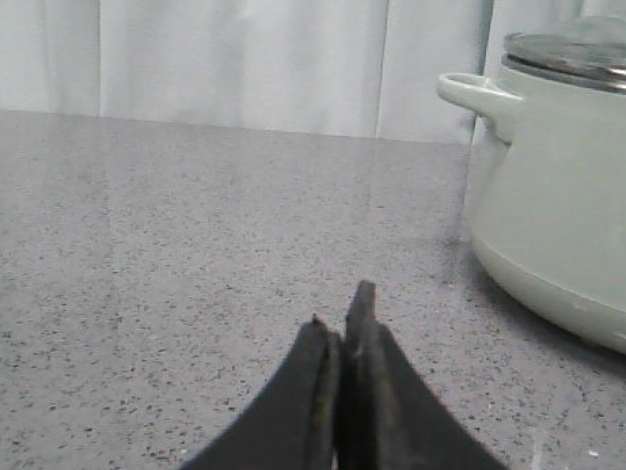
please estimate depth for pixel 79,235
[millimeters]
439 millimeters
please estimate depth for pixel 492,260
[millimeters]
358 millimeters
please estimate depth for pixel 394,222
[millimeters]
501 millimeters
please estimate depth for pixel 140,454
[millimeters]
248 millimeters
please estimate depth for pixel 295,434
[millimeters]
79 millimeters
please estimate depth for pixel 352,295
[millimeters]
379 millimeters
